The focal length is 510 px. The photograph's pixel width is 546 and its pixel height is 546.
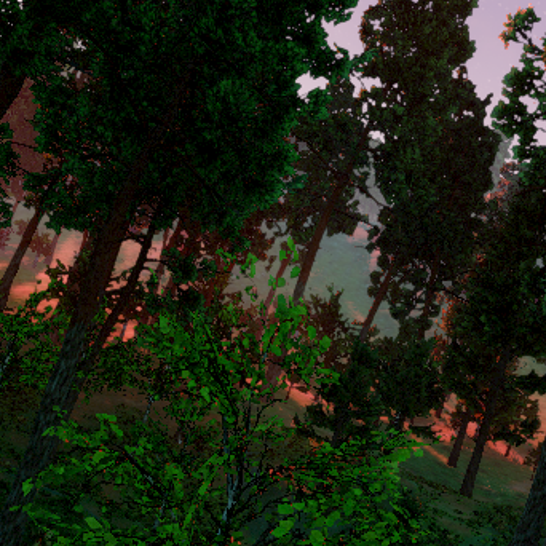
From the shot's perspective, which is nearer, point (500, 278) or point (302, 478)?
point (302, 478)

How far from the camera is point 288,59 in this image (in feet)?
43.4

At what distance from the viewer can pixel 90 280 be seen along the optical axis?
13435 millimetres

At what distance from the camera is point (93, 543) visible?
5.77 meters

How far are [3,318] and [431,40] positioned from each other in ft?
120

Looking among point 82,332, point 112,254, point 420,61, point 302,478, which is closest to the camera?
point 302,478

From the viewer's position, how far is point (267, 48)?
14416 mm

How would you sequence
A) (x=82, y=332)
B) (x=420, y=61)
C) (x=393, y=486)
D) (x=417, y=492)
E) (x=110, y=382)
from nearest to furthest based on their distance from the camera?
1. (x=393, y=486)
2. (x=82, y=332)
3. (x=110, y=382)
4. (x=417, y=492)
5. (x=420, y=61)

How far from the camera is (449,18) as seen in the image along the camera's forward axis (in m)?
44.0

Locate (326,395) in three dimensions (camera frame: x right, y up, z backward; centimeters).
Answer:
(283, -653, -2699)

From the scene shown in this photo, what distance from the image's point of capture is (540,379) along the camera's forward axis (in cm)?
3262

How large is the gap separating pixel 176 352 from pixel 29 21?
11464 mm

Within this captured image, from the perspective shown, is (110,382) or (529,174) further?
(110,382)

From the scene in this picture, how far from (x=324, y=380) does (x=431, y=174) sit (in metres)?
42.9

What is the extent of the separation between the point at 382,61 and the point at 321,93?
32.2 metres

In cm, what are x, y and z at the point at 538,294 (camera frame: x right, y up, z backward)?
(1684, -142, -3276)

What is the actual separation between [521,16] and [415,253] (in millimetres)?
30639

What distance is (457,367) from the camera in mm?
33373

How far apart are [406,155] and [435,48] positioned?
26.9 feet

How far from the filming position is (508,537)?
22.9 m

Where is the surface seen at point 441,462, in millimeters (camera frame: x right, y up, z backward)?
(14480, -16353, -43734)

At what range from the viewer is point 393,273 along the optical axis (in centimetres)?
4993

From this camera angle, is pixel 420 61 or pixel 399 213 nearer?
pixel 420 61
